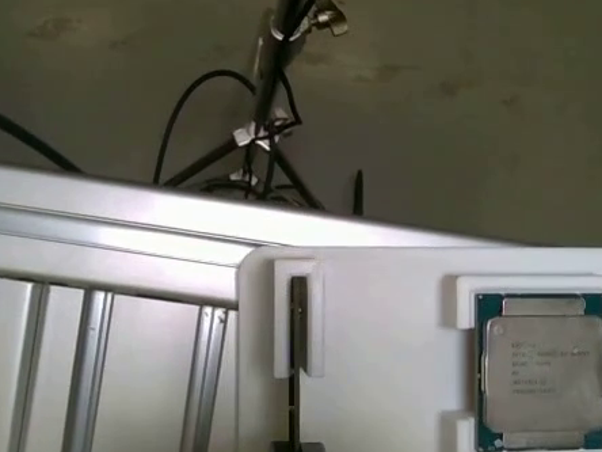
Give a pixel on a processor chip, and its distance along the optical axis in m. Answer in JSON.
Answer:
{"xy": [541, 369], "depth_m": 0.175}

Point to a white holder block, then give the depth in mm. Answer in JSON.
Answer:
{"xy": [316, 325], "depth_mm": 155}

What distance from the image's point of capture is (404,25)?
1.163 m

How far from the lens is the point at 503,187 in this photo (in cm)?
115.2

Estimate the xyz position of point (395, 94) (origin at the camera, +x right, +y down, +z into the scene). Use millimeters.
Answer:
(193, -270, 1139)

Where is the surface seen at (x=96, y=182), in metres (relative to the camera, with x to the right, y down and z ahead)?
(-0.071, -0.015, 0.181)

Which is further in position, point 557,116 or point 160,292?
point 557,116

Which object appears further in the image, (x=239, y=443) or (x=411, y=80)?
(x=411, y=80)

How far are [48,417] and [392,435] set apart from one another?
0.118 m

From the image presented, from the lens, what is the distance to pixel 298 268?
156 millimetres

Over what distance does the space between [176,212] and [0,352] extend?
7.6cm

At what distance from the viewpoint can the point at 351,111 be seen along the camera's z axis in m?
1.117

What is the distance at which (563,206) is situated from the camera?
1172 mm

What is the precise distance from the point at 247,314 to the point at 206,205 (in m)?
0.041

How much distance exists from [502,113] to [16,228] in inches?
45.38

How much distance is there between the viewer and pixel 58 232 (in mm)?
177

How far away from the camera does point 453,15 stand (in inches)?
46.66

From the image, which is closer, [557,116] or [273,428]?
[273,428]

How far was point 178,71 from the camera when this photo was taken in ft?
3.506
